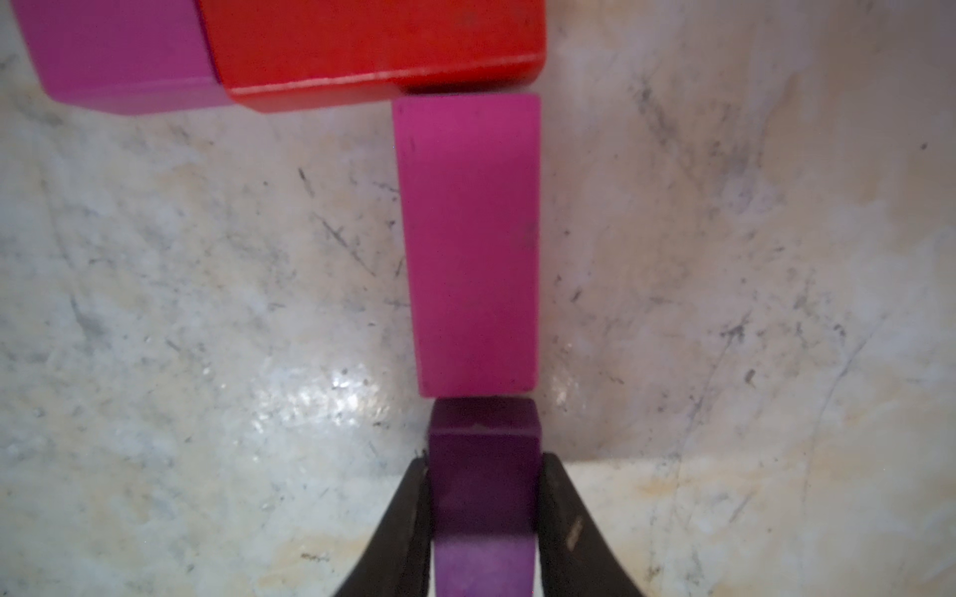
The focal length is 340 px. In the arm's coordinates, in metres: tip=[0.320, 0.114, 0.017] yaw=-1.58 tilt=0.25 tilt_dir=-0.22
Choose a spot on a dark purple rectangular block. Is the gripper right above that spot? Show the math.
Dark purple rectangular block: at (482, 563)
Going straight down, the gripper lands at: (481, 486)
Error right in the image ~ 0.000 m
Error up in the image ~ -0.020 m
Image right, in the arm's axes = (cos(yaw), sin(yaw)) = (cos(-1.58), sin(-1.58)) = (-0.009, -1.000)
Image up, in the arm's axes = (-sin(yaw), cos(yaw)) = (1.000, -0.009)
Move = error right * image right + error up * image up = 0.000 * (-0.009, -1.000) + (-0.020) * (1.000, -0.009) = (-0.020, 0.000) m
New position = tip + move = (0.320, 0.114) + (-0.020, 0.000) = (0.300, 0.114) m
Length of the move = sqrt((-0.020)**2 + 0.000**2) = 0.02000 m
Lined up (within 0.02 m)? 0.02000 >= 0.02, so no
